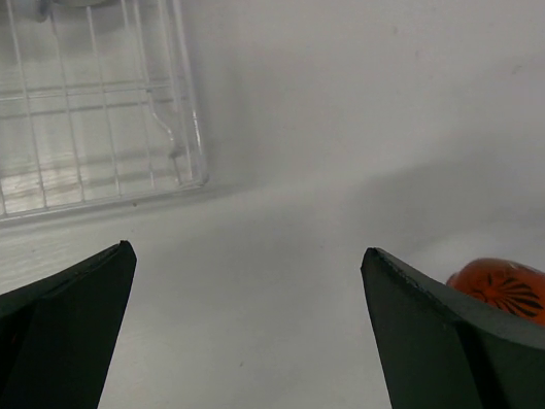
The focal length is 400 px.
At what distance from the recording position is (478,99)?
0.487 meters

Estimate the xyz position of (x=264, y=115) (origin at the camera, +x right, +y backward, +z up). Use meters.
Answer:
(-0.008, -0.393, 0.086)

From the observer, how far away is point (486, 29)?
49.4cm

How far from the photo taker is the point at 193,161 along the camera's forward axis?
14.50 inches

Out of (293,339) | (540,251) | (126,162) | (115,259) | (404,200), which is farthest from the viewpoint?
(540,251)

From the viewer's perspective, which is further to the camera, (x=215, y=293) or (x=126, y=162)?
(x=215, y=293)

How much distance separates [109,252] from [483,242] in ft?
1.536

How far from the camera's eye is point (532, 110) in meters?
0.518

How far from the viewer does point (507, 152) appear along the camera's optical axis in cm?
50.2

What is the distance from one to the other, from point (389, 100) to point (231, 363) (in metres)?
0.319

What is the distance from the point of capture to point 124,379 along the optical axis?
1.132ft

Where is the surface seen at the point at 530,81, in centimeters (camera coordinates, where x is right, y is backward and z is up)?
(32.8, -51.7, 15.6)

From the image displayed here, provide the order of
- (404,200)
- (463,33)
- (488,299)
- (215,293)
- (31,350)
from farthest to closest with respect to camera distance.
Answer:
(463,33) → (404,200) → (215,293) → (488,299) → (31,350)

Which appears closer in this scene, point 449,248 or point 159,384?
point 159,384

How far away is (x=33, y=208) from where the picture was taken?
1.061 ft

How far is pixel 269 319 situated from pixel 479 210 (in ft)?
0.940

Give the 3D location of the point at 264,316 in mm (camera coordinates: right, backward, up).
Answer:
(-8, -389, -109)

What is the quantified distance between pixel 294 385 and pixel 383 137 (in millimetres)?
274

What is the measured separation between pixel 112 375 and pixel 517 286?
12.41 inches

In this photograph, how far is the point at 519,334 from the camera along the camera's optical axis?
7.3 cm

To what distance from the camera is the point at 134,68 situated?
1.154 feet

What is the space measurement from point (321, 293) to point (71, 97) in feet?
0.965

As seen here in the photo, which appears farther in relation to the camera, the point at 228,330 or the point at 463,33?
the point at 463,33
